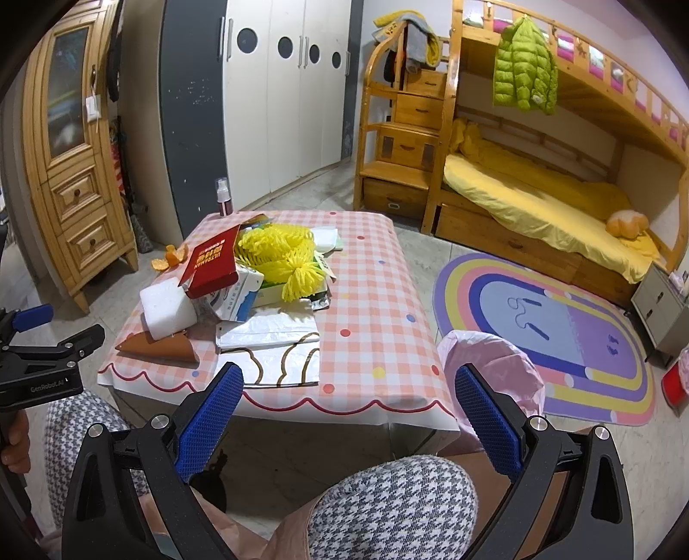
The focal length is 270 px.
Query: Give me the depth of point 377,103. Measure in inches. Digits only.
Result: 88.9
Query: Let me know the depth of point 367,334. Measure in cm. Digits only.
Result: 33.1
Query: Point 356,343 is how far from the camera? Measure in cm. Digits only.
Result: 32.0
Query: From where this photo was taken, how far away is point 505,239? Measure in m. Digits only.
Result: 1.258
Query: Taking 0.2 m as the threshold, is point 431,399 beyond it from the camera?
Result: Yes
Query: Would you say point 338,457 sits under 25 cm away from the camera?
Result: No
